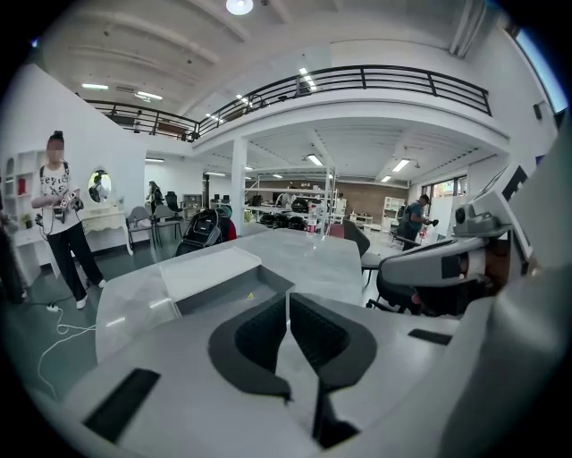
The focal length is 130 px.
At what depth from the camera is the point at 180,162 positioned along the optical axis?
3850mm

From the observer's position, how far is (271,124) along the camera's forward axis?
222.0cm

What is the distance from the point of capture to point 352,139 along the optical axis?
2.694 m

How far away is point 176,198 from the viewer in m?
4.041

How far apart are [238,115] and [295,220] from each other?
3.257 meters

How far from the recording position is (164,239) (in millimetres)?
2425

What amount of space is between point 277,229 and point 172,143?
458.4cm

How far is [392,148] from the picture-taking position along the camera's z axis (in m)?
2.628

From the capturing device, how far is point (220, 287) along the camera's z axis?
0.283 meters

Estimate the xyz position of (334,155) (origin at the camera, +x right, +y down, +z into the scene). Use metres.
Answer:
(1.534, -2.341, 3.842)

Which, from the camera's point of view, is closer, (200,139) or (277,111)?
(277,111)

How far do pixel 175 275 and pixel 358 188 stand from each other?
5780 mm

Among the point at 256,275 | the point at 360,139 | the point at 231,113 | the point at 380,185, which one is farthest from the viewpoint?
the point at 380,185

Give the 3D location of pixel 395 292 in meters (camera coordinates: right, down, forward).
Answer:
(0.681, 0.400, 0.663)

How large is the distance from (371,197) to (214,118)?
606.1 centimetres

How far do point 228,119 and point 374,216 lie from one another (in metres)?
6.002

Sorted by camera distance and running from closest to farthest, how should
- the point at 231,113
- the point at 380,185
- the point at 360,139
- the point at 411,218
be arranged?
the point at 411,218, the point at 360,139, the point at 231,113, the point at 380,185

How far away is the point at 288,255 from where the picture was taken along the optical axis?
2.043ft

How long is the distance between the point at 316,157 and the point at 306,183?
1303 mm

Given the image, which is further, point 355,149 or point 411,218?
point 355,149

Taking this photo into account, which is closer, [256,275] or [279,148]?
[256,275]

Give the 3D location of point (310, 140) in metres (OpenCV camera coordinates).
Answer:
(0.604, -2.190, 2.986)

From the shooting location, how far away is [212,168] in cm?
471.1
